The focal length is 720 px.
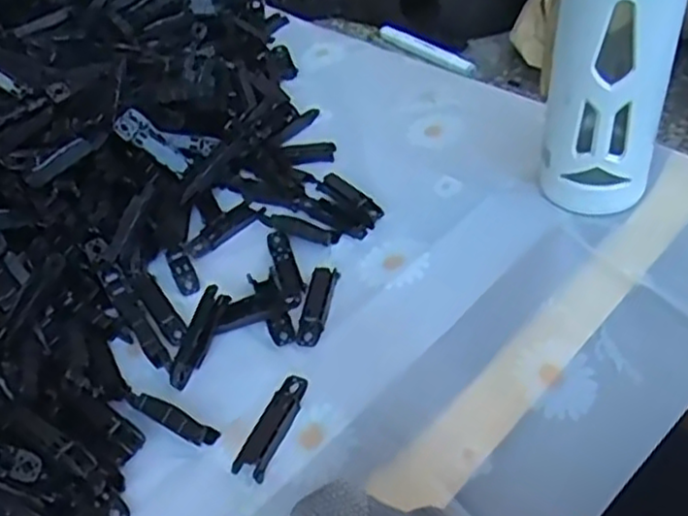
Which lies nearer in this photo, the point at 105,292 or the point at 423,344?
the point at 423,344

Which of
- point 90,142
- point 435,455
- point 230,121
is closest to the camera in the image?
point 435,455

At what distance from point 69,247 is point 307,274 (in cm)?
16.4

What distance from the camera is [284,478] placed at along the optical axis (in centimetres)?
37.9

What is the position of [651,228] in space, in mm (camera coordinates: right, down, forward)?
(210, -20, 492)

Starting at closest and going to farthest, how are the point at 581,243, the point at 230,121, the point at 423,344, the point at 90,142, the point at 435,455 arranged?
1. the point at 435,455
2. the point at 423,344
3. the point at 581,243
4. the point at 90,142
5. the point at 230,121

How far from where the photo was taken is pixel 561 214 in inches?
19.37

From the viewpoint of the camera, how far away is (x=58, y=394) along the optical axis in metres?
0.408

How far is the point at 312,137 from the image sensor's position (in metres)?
0.582

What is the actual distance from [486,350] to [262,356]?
0.134m

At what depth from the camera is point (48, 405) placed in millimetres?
401

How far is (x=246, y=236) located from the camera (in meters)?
0.512

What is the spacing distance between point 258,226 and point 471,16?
1.595 feet

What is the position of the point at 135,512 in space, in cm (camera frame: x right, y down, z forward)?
(-11.0, 13.4, 37.5)

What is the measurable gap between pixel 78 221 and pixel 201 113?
0.438 feet

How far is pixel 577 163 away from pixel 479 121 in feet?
0.465

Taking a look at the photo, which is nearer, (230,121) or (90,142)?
(90,142)

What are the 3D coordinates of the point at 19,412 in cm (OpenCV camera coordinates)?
(-18.0, 8.6, 39.6)

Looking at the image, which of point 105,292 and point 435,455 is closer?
point 435,455

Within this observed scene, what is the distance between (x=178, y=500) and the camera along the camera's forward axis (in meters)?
0.379

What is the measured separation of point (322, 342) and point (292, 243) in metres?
0.092

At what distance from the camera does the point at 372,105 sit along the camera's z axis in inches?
24.45

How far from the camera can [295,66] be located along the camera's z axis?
0.681 metres
